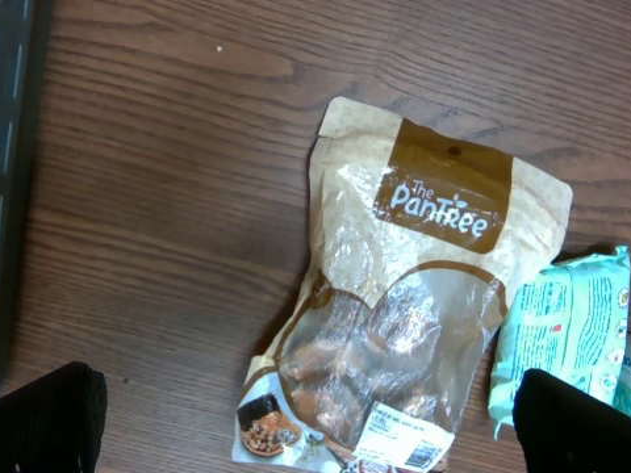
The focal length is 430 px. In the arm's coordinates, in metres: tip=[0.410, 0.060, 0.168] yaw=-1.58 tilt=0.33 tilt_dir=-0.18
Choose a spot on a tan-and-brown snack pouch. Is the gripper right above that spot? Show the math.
Tan-and-brown snack pouch: pixel (439, 216)
Going straight down, the gripper lands at: (287, 255)
Gap right in the image ≈ 0.082 m
Gap up in the image ≈ 0.028 m
Image right, in the arm's axes = (cos(yaw), sin(yaw)) = (cos(-1.58), sin(-1.58)) = (-0.009, -1.000)
Image up, in the arm's axes = (-sin(yaw), cos(yaw)) = (1.000, -0.009)
Move = gap right · image right + gap up · image up = 0.082 · (-0.009, -1.000) + 0.028 · (1.000, -0.009) = (0.027, -0.082) m
New position = tip + move = (0.410, 0.060) + (0.027, -0.082) = (0.437, -0.022) m
Distance to move = √(0.027² + (-0.082)²) = 0.086 m
Lined up (within 0.02 m)? 0.086 ≥ 0.02, so no
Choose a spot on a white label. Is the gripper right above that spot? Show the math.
White label: pixel (404, 442)
Going straight down, the gripper lands at: (287, 255)
Gap right in the image ≈ 0.068 m
Gap up in the image ≈ -0.105 m
Image right, in the arm's axes = (cos(yaw), sin(yaw)) = (cos(-1.58), sin(-1.58)) = (-0.009, -1.000)
Image up, in the arm's axes = (-sin(yaw), cos(yaw)) = (1.000, -0.009)
Move = gap right · image right + gap up · image up = 0.068 · (-0.009, -1.000) + (-0.105) · (1.000, -0.009) = (-0.106, -0.067) m
New position = tip + move = (0.410, 0.060) + (-0.106, -0.067) = (0.304, -0.007) m
Distance to move = √((-0.106)² + (-0.067)²) = 0.125 m
Lined up (within 0.02 m)? 0.125 ≥ 0.02, so no
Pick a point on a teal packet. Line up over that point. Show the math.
Teal packet: pixel (564, 323)
Going straight down, the gripper lands at: (287, 255)
Gap right in the image ≈ 0.165 m
Gap up in the image ≈ -0.037 m
Image right, in the arm's axes = (cos(yaw), sin(yaw)) = (cos(-1.58), sin(-1.58)) = (-0.009, -1.000)
Image up, in the arm's axes = (-sin(yaw), cos(yaw)) = (1.000, -0.009)
Move = gap right · image right + gap up · image up = 0.165 · (-0.009, -1.000) + (-0.037) · (1.000, -0.009) = (-0.038, -0.165) m
New position = tip + move = (0.410, 0.060) + (-0.038, -0.165) = (0.372, -0.105) m
Distance to move = √((-0.038)² + (-0.165)²) = 0.169 m
Lined up already (within 0.02 m)? 0.169 ≥ 0.02, so no
